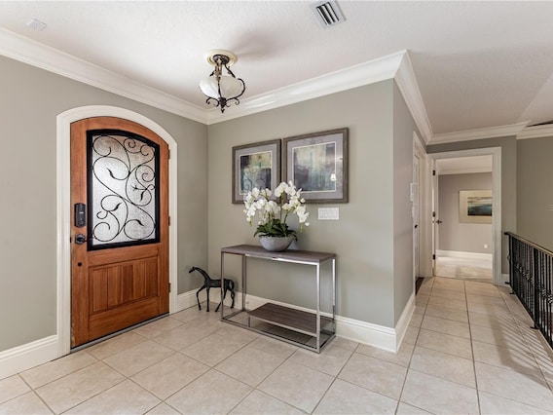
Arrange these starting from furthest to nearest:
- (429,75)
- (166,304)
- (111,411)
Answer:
(166,304) > (429,75) > (111,411)

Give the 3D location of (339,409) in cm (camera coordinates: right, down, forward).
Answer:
(39, 125, 169)

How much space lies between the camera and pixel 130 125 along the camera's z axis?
2.82 metres

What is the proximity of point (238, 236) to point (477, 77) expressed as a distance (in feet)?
9.89

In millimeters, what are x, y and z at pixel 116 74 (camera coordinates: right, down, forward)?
(-1551, -1286, 2618)

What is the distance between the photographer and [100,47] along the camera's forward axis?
217 centimetres

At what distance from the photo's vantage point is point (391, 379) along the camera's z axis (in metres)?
1.99

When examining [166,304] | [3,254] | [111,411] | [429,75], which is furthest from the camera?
[166,304]

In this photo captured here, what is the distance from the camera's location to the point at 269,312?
9.20 ft

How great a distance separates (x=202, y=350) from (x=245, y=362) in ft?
1.45

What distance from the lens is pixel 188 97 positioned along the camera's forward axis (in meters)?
3.18

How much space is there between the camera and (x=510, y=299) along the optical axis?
3769 mm

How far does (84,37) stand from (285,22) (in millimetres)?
1526

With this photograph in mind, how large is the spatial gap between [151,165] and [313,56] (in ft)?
6.64

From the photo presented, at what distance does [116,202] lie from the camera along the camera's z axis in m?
2.69

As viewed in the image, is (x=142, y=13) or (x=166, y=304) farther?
(x=166, y=304)

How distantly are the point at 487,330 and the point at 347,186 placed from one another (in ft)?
6.74

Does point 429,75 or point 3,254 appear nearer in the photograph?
point 3,254

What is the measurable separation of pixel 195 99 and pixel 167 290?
2283mm

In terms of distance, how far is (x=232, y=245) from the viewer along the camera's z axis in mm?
3422

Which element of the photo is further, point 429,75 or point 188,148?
point 188,148

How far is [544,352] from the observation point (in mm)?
2364

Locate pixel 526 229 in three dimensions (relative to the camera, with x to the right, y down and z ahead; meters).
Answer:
(4.00, 0.35, 4.43)
